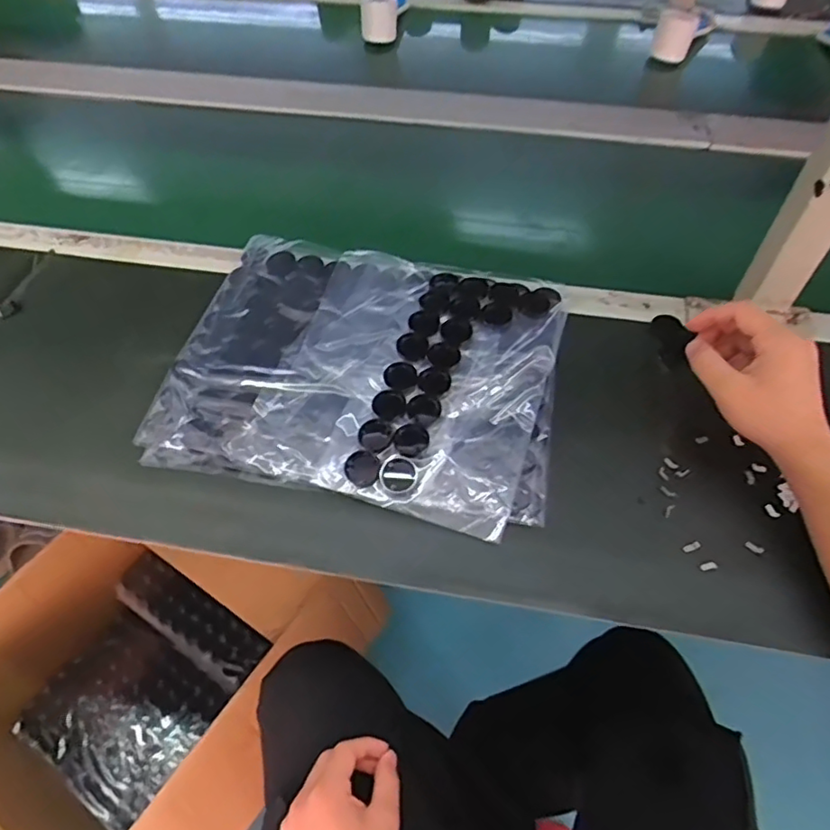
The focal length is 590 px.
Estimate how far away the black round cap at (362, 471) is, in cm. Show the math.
Edges: (362, 450), (362, 488)
Real size ≈ 3.2 cm
Size in the image = 488 − 450 = 38 px
Distance = focal length × real size ÷ size in the image = 590 × 3.2 ÷ 38 = 49.7 cm
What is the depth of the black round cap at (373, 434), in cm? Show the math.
Edges: (375, 418), (375, 453)
Real size ≈ 3.0 cm
Size in the image = 453 − 418 = 35 px
Distance = focal length × real size ÷ size in the image = 590 × 3.0 ÷ 35 = 50.6 cm
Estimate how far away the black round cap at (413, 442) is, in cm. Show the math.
Edges: (392, 440), (429, 440)
Real size ≈ 3.2 cm
Size in the image = 429 − 392 = 37 px
Distance = focal length × real size ÷ size in the image = 590 × 3.2 ÷ 37 = 51.0 cm
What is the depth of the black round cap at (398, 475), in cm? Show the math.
Edges: (379, 475), (416, 475)
Real size ≈ 3.1 cm
Size in the image = 416 − 379 = 37 px
Distance = focal length × real size ÷ size in the image = 590 × 3.1 ÷ 37 = 49.4 cm
